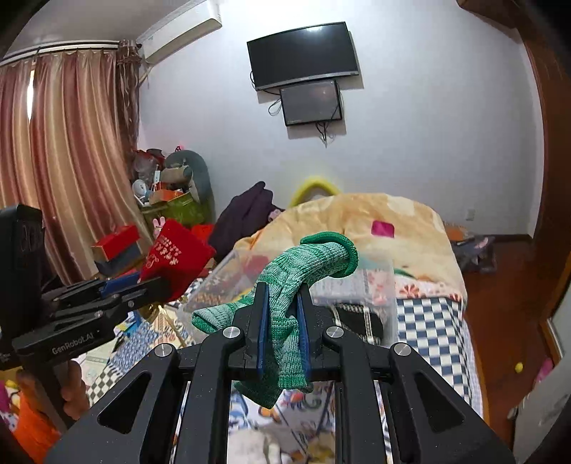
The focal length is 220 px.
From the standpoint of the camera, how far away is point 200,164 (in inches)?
66.72

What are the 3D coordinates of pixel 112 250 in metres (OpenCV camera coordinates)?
(-0.877, 0.071, 0.923)

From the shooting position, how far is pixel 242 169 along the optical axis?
1707mm

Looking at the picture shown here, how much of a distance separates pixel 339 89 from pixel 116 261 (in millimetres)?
1715

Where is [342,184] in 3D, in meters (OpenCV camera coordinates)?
(0.455, -0.380, 1.524)

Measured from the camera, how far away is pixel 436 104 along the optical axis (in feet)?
3.325

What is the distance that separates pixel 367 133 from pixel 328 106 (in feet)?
1.045

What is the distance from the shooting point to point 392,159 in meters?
1.319

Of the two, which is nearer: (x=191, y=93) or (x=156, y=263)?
(x=156, y=263)

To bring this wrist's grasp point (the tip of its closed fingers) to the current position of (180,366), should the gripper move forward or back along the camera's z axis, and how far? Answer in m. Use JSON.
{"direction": "back", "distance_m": 0.065}

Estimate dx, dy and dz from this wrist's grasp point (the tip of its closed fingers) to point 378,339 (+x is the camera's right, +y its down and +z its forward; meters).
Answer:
(0.115, 0.084, 0.091)

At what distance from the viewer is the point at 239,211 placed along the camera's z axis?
99.5 cm

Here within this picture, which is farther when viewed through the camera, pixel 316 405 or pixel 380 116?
pixel 380 116

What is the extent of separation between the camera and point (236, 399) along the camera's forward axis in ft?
0.665

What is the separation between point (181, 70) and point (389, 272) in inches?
85.80

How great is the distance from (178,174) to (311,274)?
1852mm

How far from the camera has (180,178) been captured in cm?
167.6

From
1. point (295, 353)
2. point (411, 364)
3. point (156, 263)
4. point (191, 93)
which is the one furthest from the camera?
point (191, 93)

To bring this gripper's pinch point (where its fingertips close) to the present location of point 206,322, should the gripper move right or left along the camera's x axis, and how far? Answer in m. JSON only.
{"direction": "left", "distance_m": 0.042}

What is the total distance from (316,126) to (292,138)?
0.662 feet

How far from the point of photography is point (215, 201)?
191.9cm

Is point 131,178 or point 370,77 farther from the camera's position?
point 131,178

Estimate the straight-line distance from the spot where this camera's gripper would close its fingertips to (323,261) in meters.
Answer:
0.035

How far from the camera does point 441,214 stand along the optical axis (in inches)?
53.07

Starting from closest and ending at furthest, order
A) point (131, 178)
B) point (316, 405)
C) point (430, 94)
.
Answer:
point (316, 405) → point (430, 94) → point (131, 178)

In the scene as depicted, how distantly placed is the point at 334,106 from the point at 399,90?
1.602 feet

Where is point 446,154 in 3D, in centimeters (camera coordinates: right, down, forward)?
(118.5, -58.6, 114.6)
